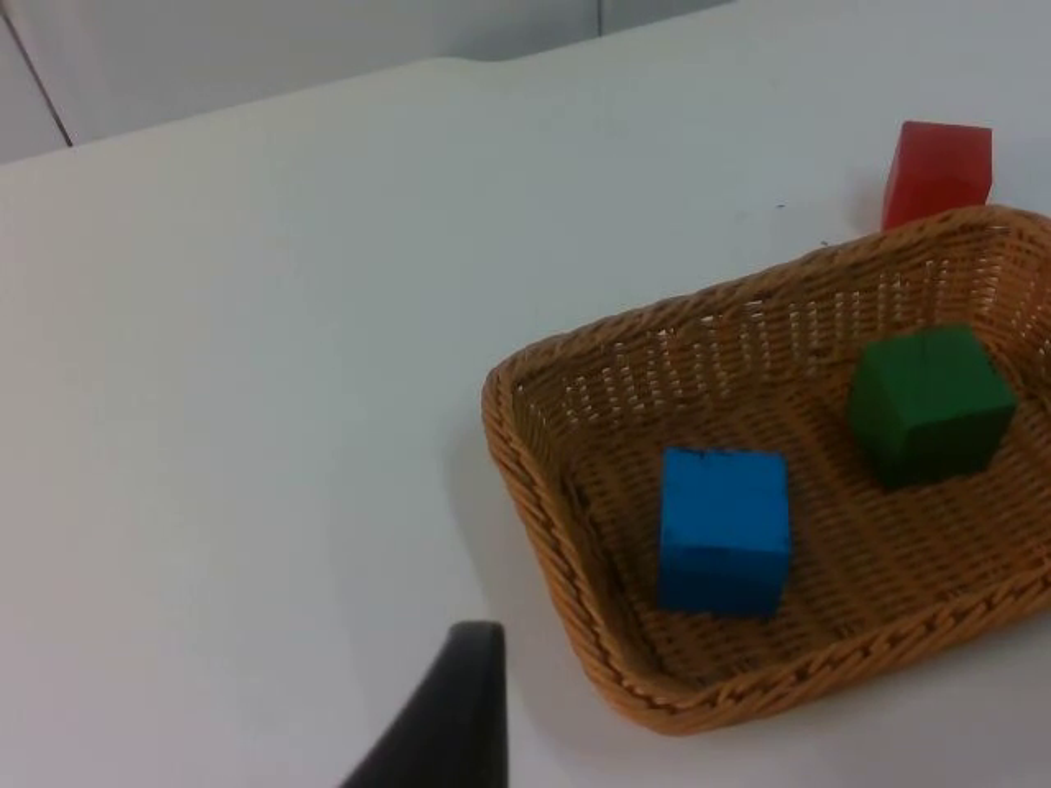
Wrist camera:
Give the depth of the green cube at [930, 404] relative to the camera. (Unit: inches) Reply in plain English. Its depth is about 16.8 inches.
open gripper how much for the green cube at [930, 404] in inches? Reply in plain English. Somewhere near 2.8 inches.
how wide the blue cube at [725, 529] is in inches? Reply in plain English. I'd say 1.9 inches.
